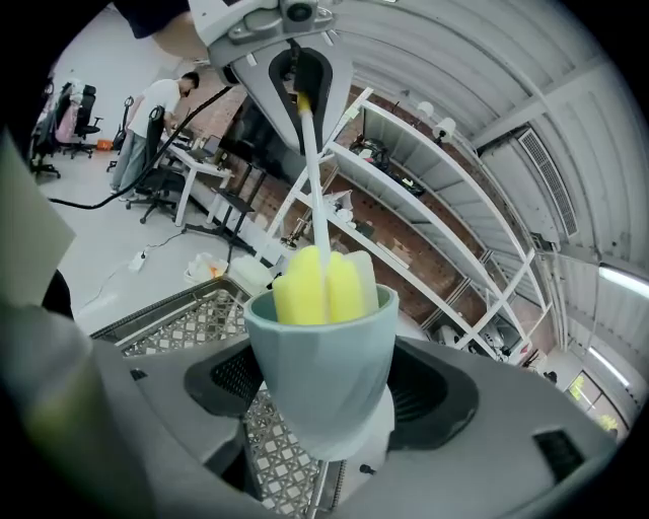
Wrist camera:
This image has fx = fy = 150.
<question>Say which is more distant from the camera: the point at (242, 180) or the point at (232, 158).</question>
<answer>point at (232, 158)</answer>
<question>How far from the camera would you say the point at (438, 183) is, in feet? Just the number.</question>
<answer>3.8</answer>
<question>how far away is the point at (373, 186) from the point at (414, 230)
Report lengths in feet. Just the number.</question>
<answer>2.3</answer>
<question>need distance the point at (242, 180) to the point at (414, 327)
Report lengths in feet. Just the number.</question>
<answer>8.0</answer>
<question>i need the depth for the point at (373, 186)
Report lengths in feet. Just the number.</question>
<answer>4.0</answer>
<question>I need to know which is nearer the camera, the point at (414, 230) or the point at (361, 172).</question>
<answer>point at (361, 172)</answer>
<question>distance camera the point at (414, 327)
Report lengths in feet. Just the number.</question>
<answer>4.8</answer>
